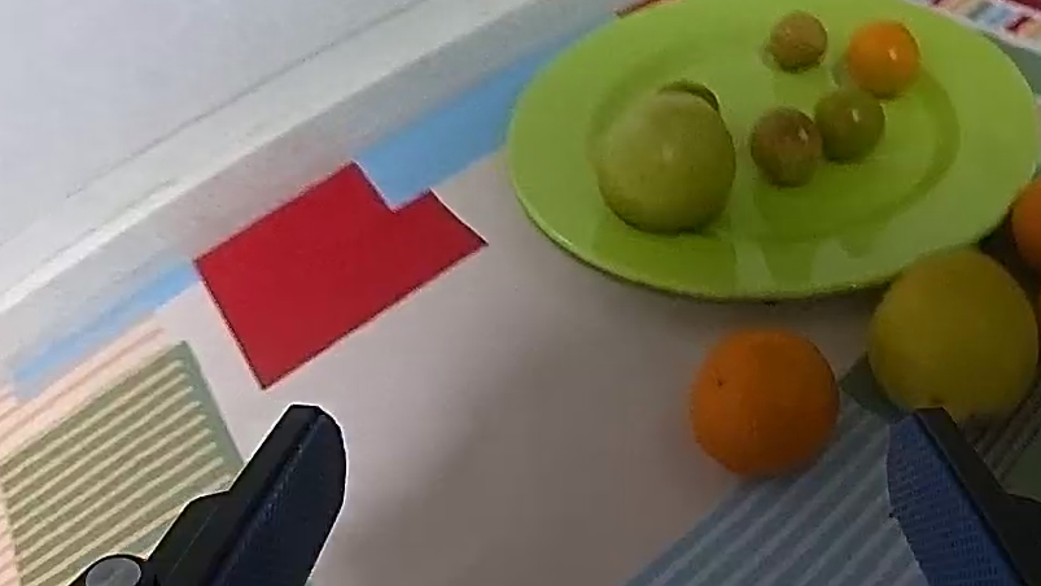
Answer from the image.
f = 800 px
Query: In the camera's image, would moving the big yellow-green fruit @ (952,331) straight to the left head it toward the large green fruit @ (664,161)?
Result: yes
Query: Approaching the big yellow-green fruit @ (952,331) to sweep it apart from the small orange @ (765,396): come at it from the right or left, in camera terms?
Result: left
